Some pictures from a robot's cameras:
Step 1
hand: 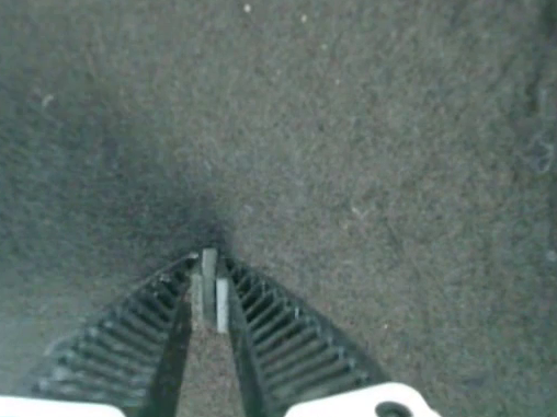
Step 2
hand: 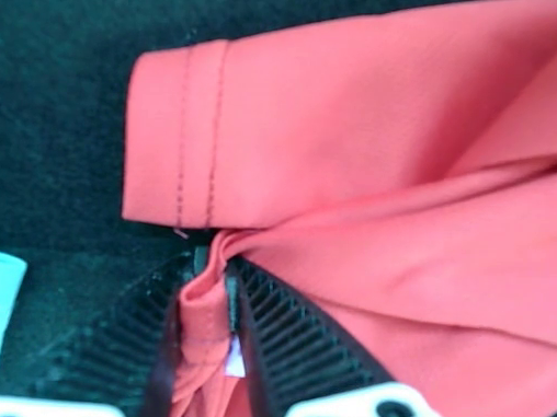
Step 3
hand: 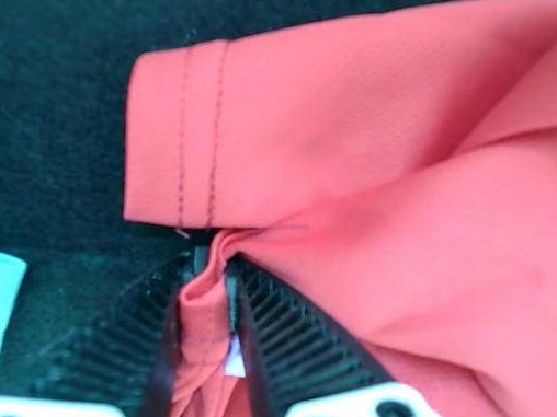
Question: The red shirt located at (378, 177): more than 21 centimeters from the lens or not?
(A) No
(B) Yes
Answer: A

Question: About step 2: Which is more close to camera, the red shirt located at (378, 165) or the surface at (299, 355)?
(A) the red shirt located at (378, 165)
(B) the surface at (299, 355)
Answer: B

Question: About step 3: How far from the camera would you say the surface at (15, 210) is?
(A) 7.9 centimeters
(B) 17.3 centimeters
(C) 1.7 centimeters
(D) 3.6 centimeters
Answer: B

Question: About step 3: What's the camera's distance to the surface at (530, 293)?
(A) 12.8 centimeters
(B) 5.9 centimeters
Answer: A

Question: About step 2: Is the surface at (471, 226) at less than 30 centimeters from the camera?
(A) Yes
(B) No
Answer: A

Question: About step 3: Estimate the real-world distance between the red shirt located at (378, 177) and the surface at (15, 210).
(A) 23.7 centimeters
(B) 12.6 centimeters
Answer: B

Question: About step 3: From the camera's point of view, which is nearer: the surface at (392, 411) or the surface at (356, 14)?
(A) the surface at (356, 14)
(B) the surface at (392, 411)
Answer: B

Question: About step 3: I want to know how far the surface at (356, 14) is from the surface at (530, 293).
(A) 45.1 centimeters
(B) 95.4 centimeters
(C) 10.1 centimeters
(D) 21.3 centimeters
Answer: C

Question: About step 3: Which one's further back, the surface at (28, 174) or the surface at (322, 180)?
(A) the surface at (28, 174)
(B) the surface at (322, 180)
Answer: A

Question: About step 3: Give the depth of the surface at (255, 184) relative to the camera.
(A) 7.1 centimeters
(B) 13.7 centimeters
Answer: B

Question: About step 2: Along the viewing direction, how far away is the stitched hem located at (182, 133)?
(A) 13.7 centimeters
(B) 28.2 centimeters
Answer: A

